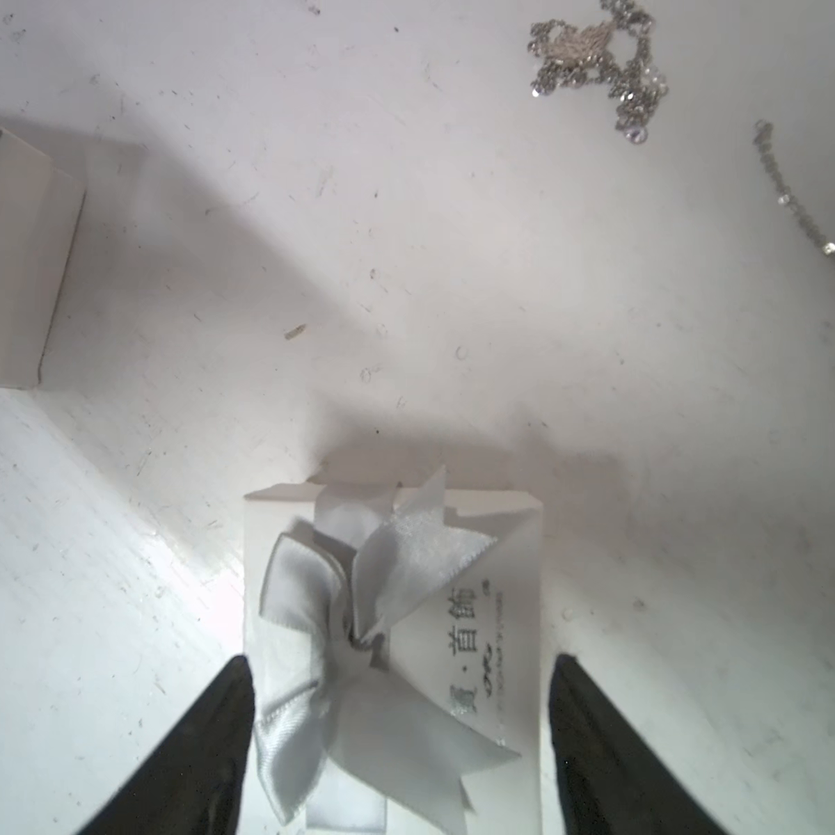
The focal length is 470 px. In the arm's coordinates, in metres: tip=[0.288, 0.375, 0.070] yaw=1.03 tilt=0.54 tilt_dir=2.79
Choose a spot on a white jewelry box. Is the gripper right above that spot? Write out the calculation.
White jewelry box: at (467, 651)
Where the gripper would land: (413, 640)
Gap right in the image ≈ 0.013 m
Gap up in the image ≈ -0.003 m
Image right, in the arm's axes = (cos(yaw), sin(yaw)) = (cos(1.03), sin(1.03)) = (0.515, 0.857)
Image up, in the arm's axes = (-sin(yaw), cos(yaw)) = (-0.857, 0.515)
Move = gap right × image right + gap up × image up = 0.013 × (0.515, 0.857) + (-0.003) × (-0.857, 0.515) = (0.009, 0.010) m
New position = tip + move = (0.288, 0.375) + (0.009, 0.010) = (0.297, 0.385) m
Distance to move = √(0.009² + 0.010²) = 0.013 m
Lined up (within 0.02 m)? 0.013 < 0.02, so yes
